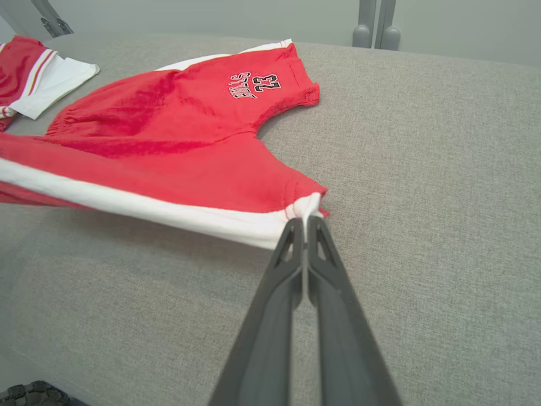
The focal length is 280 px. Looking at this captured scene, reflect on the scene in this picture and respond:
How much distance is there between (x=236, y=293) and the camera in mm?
239

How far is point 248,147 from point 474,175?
0.723ft

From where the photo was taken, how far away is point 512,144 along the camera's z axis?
10.21 inches

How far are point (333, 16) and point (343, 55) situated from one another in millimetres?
338

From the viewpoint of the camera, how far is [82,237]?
29.6cm

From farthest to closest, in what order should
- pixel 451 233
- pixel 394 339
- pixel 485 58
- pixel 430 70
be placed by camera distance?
pixel 485 58
pixel 430 70
pixel 451 233
pixel 394 339

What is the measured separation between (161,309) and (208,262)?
0.056 m

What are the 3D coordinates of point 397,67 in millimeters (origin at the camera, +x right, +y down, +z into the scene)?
(168, -179, 352)

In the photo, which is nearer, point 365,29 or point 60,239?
point 60,239

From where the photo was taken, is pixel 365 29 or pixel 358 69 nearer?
pixel 358 69

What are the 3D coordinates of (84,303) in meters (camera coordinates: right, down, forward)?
(-0.172, 0.093, 0.269)

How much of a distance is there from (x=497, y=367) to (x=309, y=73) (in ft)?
1.179

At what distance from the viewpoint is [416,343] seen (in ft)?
0.645

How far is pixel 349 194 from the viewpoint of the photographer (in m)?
0.259

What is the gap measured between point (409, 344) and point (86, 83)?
0.526 meters

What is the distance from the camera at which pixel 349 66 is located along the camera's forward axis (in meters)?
0.363

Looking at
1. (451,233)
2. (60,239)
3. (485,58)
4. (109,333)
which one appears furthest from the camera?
(485,58)

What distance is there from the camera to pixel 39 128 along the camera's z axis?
39.5 centimetres

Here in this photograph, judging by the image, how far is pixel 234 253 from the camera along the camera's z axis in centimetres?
25.4

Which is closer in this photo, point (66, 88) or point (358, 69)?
point (358, 69)

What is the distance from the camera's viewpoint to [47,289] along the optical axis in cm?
28.6

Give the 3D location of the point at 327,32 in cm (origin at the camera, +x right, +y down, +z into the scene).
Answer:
(13.9, -41.8, 66.9)

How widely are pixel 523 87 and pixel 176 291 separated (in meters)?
0.444
